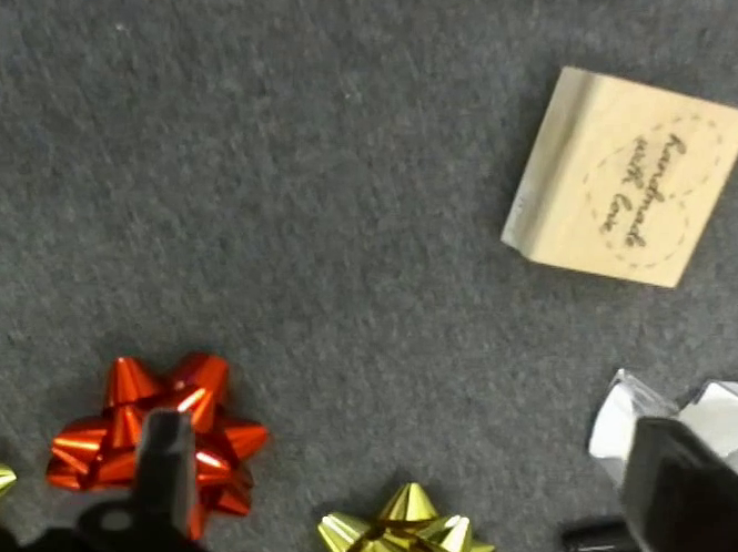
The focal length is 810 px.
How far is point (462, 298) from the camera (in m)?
0.26
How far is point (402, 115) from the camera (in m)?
0.23
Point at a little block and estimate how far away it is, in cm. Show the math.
Pixel: (644, 182)
Edges: (591, 274), (660, 89)
Size in the image = √((660 - 591)² + (274 - 89)²) = 197 px
Physical size ≈ 5.1 cm
Depth = focal length × physical size / size in the image = 810 × 5.1 / 197 = 21.0 cm
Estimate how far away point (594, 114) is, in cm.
21.2
